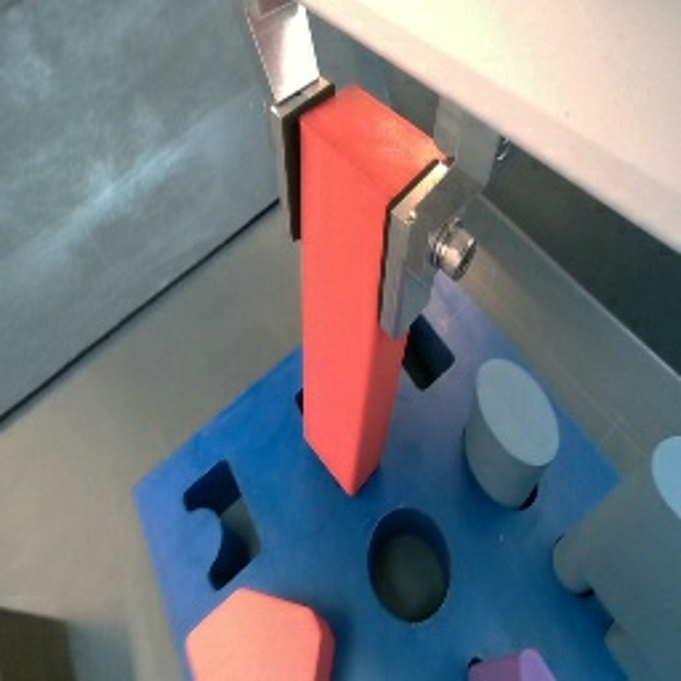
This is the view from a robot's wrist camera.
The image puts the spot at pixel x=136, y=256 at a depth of 14.5 in.
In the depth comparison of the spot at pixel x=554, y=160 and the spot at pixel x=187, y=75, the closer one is the spot at pixel x=554, y=160.
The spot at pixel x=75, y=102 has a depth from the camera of 13.7 in.
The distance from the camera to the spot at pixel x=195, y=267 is 15.3 in.
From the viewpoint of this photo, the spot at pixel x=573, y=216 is 12.3 in away.
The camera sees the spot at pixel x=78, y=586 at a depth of 11.3 in.
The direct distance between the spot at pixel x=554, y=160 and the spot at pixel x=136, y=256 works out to 14.5 in.
